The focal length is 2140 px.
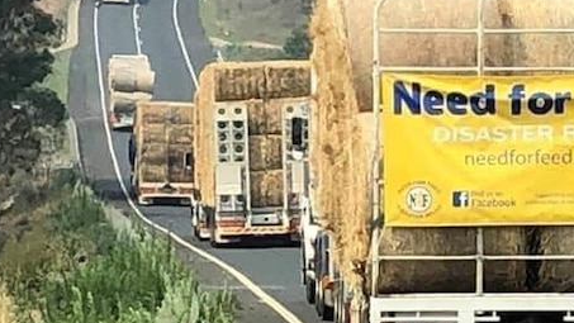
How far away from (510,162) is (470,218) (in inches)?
18.6

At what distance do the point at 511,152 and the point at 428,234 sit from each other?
798mm

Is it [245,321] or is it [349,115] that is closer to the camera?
[349,115]

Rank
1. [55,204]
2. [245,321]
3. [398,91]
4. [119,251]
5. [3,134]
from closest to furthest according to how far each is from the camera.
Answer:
1. [398,91]
2. [119,251]
3. [245,321]
4. [55,204]
5. [3,134]

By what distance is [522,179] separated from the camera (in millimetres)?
14570

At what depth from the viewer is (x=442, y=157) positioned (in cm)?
1455

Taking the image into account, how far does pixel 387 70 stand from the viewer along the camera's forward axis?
578 inches

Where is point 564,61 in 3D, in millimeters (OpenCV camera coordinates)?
(1978, -714, 15228)

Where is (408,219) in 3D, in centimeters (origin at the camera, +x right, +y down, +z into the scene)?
(82, 39, 1449)

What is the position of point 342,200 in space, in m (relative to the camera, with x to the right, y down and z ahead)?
(0.42, 0.30, 16.13)

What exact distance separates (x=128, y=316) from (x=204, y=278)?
1643cm

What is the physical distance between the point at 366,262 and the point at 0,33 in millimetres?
51623

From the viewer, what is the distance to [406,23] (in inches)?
596

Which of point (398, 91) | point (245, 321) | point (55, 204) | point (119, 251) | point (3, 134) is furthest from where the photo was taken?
point (3, 134)

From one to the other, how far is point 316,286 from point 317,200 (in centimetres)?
528

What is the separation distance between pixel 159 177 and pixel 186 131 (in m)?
1.54

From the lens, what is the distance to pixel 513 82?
14587mm

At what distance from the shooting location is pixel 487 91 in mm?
14570

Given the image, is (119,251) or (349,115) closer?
(349,115)

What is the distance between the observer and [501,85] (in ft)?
47.8

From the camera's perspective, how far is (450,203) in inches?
571

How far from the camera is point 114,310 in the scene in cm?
1686

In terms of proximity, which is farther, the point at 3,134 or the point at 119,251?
the point at 3,134
